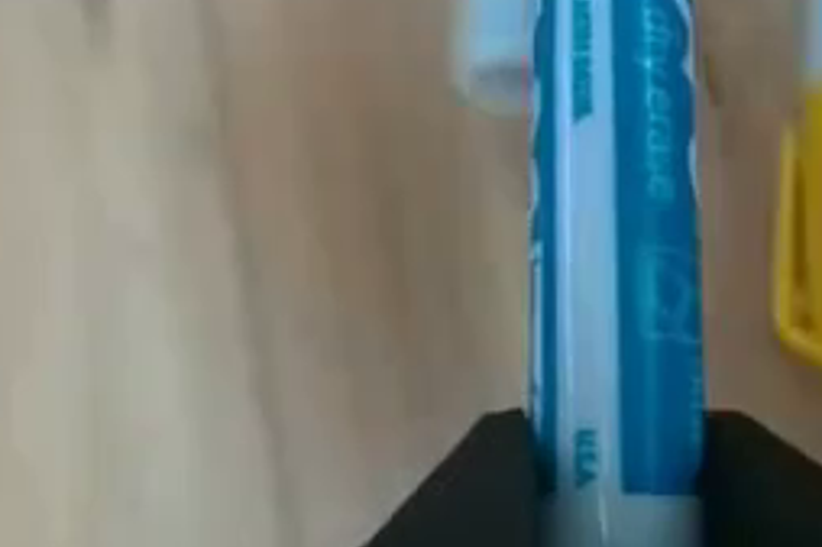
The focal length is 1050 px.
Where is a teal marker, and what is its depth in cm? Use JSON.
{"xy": [619, 399], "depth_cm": 9.7}
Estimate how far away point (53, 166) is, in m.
0.148
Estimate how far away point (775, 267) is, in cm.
13.2
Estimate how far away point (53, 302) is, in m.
0.143
